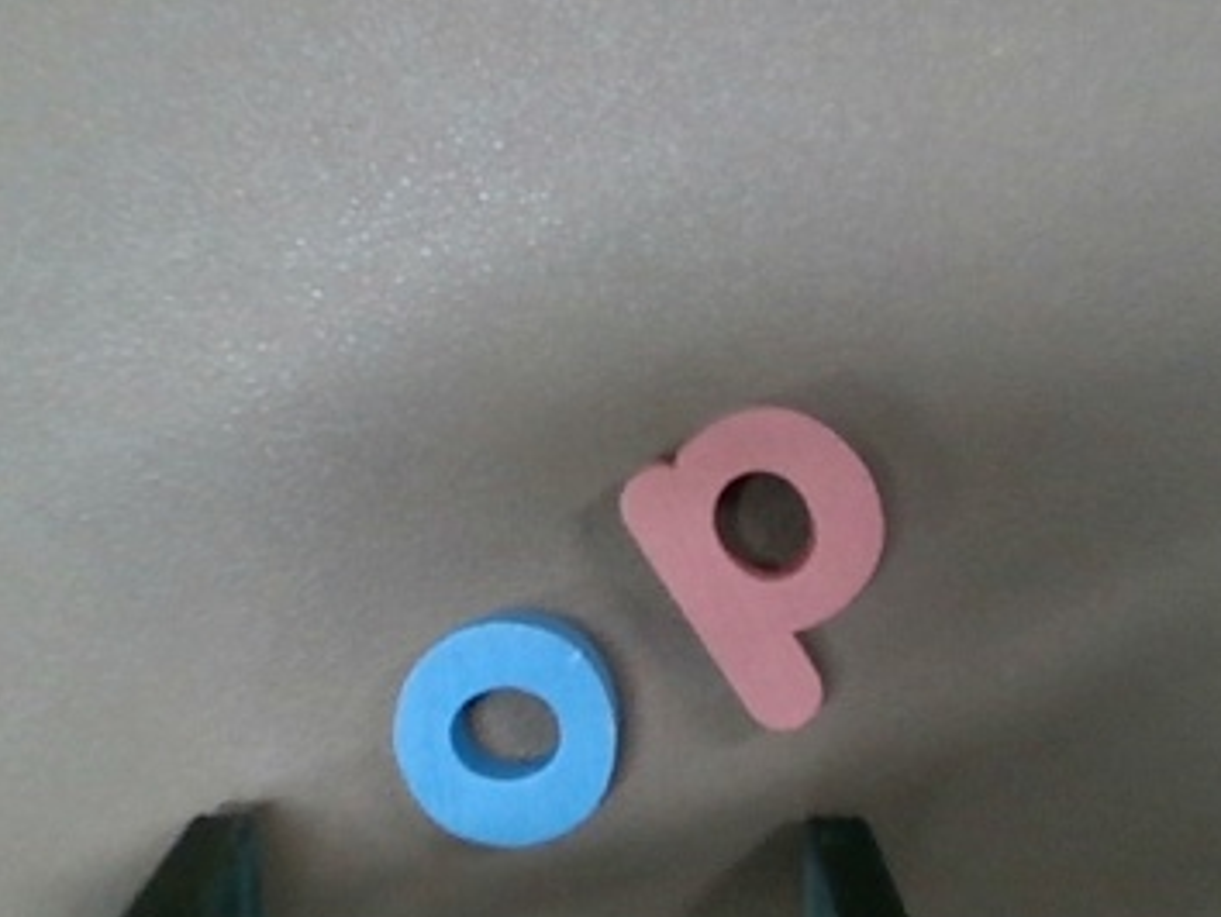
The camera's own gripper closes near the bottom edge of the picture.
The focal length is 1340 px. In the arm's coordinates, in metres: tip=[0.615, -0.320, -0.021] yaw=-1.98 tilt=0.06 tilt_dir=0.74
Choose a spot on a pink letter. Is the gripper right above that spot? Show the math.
Pink letter: at (750, 615)
Going straight down, the gripper lands at: (527, 875)
Offset right in the image ≈ 0.027 m
Offset up in the image ≈ 0.036 m
Image right, in the arm's axes = (cos(yaw), sin(yaw)) = (cos(-1.98), sin(-1.98)) = (-0.398, -0.917)
Image up, in the arm's axes = (-sin(yaw), cos(yaw)) = (0.917, -0.398)
Move = offset right × image right + offset up × image up = 0.027 × (-0.398, -0.917) + 0.036 × (0.917, -0.398) = (0.022, -0.039) m
Goal = tip + move = (0.615, -0.320) + (0.022, -0.039) = (0.637, -0.359) m
Length of the move = √(0.022² + (-0.039)²) = 0.045 m
Lined up (within 0.02 m)? 0.045 ≥ 0.02, so no
